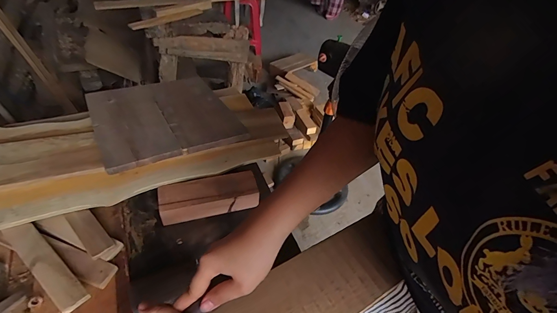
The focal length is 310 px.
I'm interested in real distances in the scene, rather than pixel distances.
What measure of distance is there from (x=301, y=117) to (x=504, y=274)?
5.818ft

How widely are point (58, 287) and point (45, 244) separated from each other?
0.080 meters

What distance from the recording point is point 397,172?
271 mm

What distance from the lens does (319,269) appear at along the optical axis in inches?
19.70

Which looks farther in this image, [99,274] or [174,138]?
[174,138]

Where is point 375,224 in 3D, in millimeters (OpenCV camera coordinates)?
(180, 127, 572)

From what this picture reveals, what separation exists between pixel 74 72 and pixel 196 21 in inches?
27.31

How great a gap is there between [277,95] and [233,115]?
1.628 metres

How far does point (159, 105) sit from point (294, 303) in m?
0.496

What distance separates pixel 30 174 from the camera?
0.517 m

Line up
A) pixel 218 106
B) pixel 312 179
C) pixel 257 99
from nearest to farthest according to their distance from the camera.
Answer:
pixel 312 179
pixel 218 106
pixel 257 99

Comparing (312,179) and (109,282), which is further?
(109,282)

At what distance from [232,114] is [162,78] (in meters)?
1.109

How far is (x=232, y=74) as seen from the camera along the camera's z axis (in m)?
1.790

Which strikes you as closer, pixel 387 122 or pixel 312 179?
pixel 387 122

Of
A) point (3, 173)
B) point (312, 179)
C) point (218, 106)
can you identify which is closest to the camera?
point (312, 179)

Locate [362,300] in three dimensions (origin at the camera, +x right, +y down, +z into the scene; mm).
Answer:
(128, 219, 467)

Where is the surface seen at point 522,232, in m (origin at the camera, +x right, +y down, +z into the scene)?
(0.131, 0.041, 0.165)

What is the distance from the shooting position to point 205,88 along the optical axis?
0.786 m

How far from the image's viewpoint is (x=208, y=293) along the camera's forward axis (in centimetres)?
35.1

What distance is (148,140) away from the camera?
55.5 centimetres

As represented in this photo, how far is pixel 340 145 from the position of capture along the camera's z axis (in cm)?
38.9

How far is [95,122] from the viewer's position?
0.603 m
